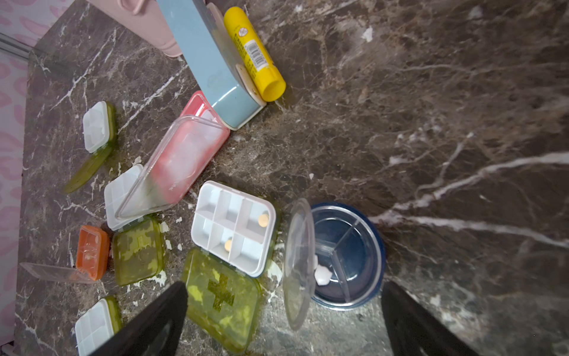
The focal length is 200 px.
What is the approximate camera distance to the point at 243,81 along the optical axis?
17.5 cm

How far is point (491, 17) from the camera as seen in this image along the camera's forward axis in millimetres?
133

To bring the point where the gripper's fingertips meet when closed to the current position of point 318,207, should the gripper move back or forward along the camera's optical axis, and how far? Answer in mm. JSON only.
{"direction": "forward", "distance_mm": 62}

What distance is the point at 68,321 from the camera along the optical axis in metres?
0.352

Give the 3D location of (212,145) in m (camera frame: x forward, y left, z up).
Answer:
(0.206, 0.071, 0.032)

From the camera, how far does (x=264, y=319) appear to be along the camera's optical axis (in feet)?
0.626

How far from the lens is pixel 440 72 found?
0.144m

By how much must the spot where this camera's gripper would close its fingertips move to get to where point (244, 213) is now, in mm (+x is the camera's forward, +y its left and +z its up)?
(93, 36, 20)

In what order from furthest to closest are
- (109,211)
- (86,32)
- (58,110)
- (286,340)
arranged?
(58,110)
(86,32)
(109,211)
(286,340)

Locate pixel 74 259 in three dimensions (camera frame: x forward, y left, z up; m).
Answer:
(0.358, 0.374, -0.135)

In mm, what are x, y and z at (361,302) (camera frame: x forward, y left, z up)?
(141, -56, -82)

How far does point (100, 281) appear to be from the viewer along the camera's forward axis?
1.040ft

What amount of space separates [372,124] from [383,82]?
0.106 feet

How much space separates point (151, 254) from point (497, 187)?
0.353 metres

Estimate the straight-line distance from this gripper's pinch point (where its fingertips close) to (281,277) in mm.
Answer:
98

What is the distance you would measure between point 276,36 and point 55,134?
0.535 m

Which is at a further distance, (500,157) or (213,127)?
(213,127)

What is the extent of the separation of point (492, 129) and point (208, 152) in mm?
228

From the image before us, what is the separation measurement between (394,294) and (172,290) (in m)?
0.095

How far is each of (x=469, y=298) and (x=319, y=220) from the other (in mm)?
106

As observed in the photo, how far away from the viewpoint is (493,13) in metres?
0.133

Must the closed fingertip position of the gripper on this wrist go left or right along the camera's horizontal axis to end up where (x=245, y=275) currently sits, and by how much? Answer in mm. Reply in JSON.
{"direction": "left", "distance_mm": 37}

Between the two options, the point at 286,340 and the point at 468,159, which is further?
the point at 286,340

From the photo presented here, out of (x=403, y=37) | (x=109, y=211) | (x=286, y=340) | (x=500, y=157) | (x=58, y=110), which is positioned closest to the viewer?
(x=500, y=157)

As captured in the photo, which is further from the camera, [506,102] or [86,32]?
[86,32]

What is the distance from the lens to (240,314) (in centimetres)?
20.1

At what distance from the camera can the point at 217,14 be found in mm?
220
